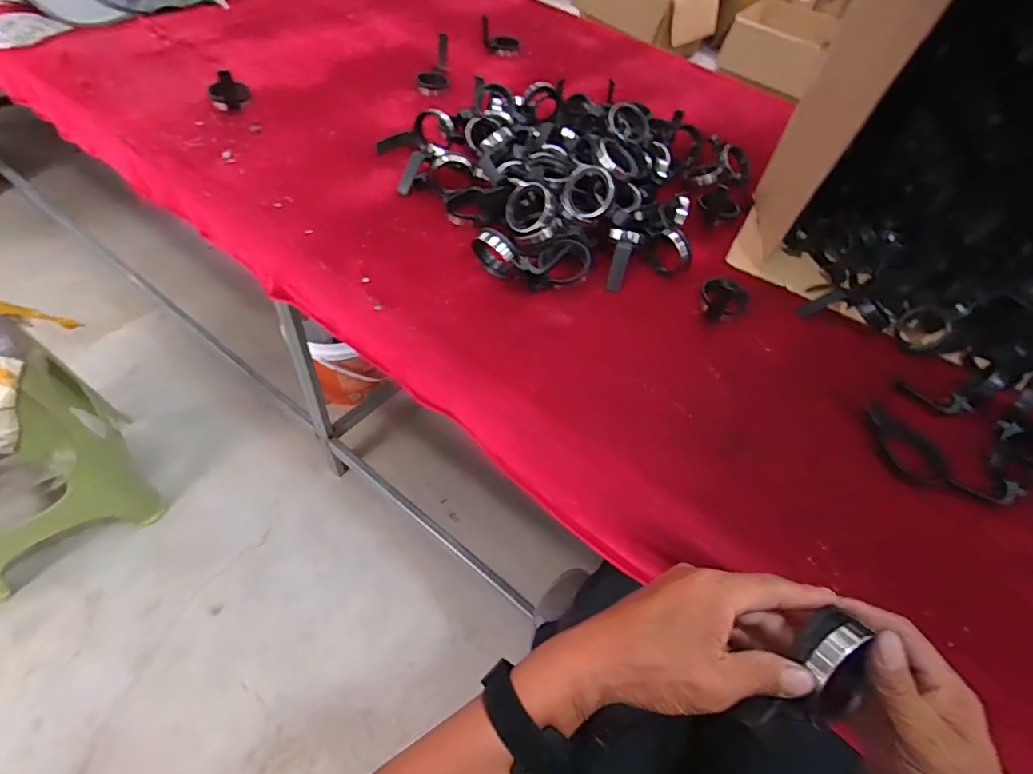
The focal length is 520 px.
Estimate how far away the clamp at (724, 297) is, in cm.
70.7
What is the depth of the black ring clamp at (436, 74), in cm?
98.3
